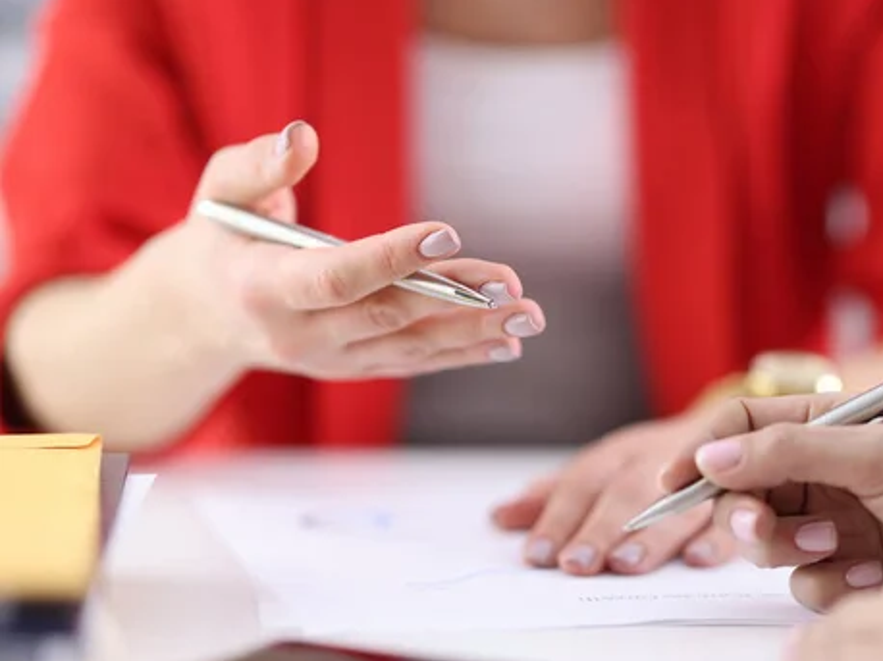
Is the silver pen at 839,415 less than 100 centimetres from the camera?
Yes.
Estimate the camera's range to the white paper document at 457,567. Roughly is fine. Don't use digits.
Eighty-six centimetres.
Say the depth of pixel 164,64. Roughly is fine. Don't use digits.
One hundred twenty-five centimetres.
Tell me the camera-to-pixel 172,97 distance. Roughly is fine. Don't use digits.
One hundred twenty-two centimetres.
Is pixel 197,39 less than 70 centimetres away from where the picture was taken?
No.
